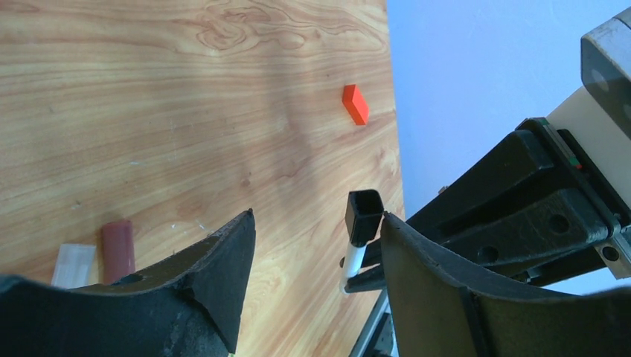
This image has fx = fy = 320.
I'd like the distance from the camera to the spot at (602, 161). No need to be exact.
14 cm

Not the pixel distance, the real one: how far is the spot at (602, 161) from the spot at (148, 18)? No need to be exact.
23 cm

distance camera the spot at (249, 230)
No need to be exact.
14 cm

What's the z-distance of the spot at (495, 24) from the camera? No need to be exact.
52 cm

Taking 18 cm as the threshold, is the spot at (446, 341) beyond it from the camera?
no

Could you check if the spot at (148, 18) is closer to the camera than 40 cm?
yes

